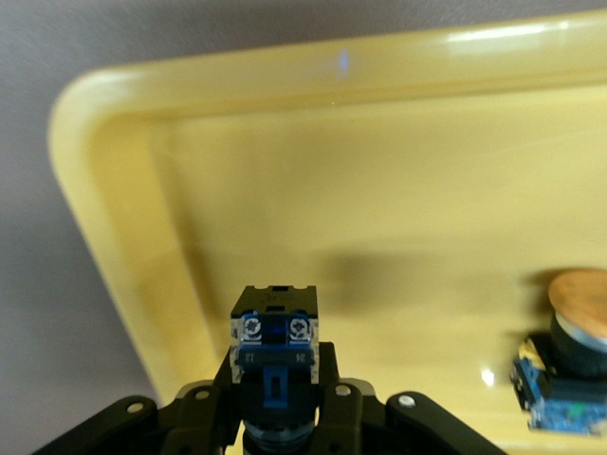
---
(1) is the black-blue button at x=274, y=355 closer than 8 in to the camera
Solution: Yep
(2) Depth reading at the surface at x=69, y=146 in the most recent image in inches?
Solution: About 5.2 in
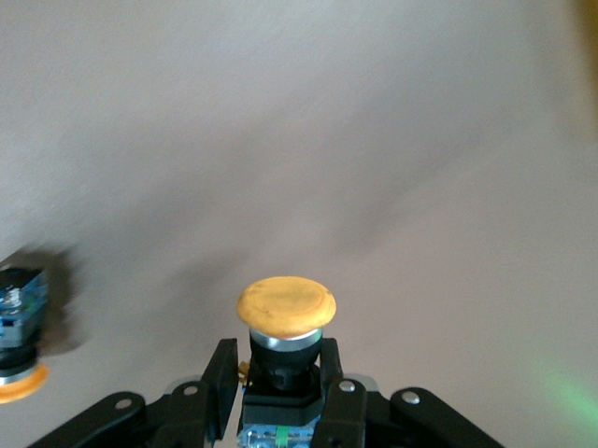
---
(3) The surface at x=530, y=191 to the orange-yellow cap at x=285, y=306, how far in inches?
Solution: About 10.2 in
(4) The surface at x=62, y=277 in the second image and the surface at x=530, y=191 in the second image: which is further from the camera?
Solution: The surface at x=530, y=191 in the second image
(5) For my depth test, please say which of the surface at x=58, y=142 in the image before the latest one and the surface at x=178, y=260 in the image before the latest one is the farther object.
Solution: The surface at x=178, y=260 in the image before the latest one
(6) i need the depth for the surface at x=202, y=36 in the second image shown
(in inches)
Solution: About 8.3 in
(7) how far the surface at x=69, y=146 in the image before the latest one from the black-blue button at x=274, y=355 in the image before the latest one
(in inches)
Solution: About 4.1 in
